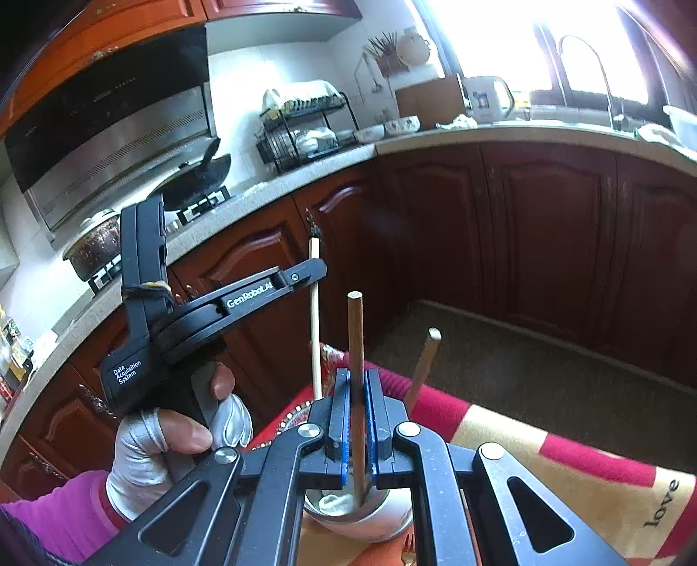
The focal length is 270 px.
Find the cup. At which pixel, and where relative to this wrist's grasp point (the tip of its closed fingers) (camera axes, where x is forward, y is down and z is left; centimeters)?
[370,520], offset (2.8, 12.5, -1.4)

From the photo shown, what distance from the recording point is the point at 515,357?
856 millimetres

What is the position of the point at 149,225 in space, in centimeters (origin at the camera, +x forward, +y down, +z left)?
(10.9, -4.5, 10.8)

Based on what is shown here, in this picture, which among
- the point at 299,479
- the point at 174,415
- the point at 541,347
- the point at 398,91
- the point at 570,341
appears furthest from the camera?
the point at 398,91

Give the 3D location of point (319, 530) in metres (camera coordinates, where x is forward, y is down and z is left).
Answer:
(0.235, 0.262, 0.037)

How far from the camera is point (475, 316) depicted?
104.9cm

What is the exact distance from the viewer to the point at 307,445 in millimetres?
73

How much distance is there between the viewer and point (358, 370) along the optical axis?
0.374ft

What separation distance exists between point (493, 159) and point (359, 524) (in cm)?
84.5

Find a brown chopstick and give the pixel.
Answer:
(355, 331)

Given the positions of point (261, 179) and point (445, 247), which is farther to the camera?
point (261, 179)

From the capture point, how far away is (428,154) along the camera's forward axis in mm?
744

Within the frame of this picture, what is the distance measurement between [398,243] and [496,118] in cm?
71.6

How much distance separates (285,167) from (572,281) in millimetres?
1273

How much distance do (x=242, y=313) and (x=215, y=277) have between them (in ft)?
1.995

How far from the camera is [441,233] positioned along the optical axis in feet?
3.010

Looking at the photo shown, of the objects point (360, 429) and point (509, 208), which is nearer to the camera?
point (360, 429)

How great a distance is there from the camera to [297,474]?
6.2 cm

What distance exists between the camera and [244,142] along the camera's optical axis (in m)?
1.034
